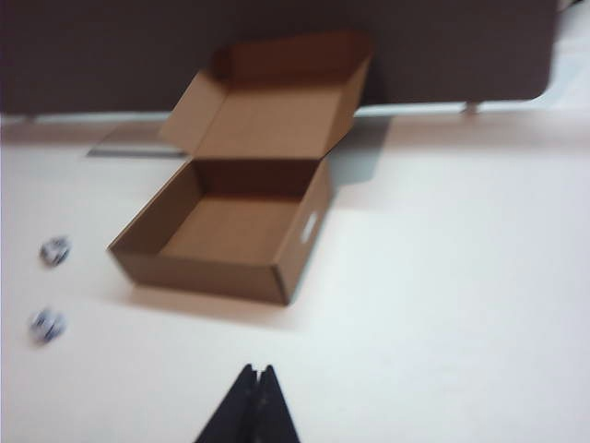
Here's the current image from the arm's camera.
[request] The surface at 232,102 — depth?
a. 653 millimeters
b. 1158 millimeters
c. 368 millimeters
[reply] a
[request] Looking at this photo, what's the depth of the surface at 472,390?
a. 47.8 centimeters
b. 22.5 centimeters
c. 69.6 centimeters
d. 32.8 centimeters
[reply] d
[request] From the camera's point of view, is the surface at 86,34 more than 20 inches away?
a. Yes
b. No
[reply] a
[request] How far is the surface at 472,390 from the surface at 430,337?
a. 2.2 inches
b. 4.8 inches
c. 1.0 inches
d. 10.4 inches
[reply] a
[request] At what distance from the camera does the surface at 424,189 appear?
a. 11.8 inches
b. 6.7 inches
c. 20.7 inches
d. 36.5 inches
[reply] c
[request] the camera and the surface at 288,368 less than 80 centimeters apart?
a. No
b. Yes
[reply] b
